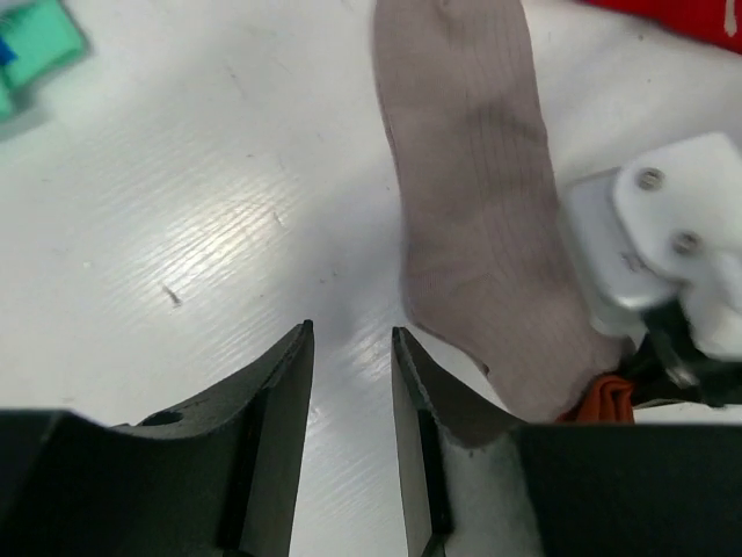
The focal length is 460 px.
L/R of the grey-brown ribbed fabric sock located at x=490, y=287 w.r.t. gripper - right
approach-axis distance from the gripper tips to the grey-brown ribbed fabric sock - 7 cm
